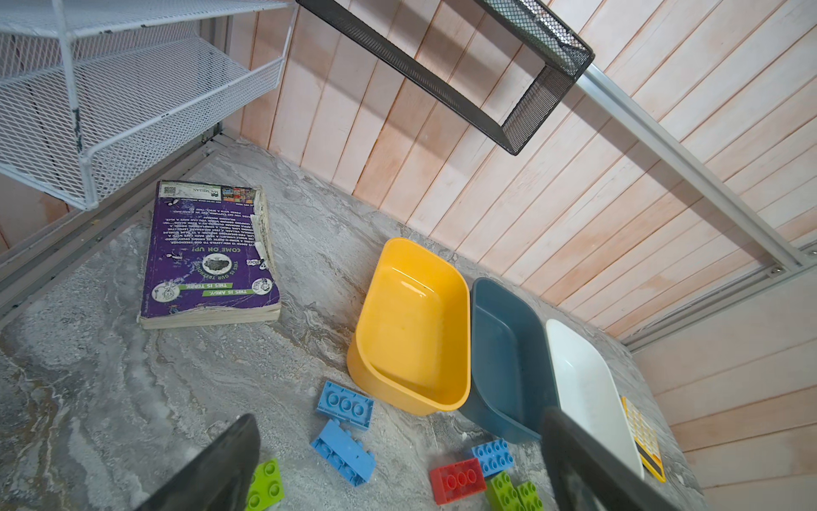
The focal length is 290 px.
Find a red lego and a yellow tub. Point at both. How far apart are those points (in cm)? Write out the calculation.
Red lego: at (458, 480), depth ~ 33.5 cm
Yellow tub: at (409, 350), depth ~ 43.1 cm
Offset across the image ~ 12.7 cm
Depth offset = 43.1 - 33.5 = 9.6 cm
Straight-line distance = sqrt(offset across the image**2 + depth offset**2) = sqrt(12.7**2 + 9.6**2) = 15.9 cm
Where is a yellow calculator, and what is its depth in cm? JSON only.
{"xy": [645, 435], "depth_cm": 58.6}
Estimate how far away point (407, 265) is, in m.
0.512
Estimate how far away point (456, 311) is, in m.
0.479
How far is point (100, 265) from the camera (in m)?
0.302
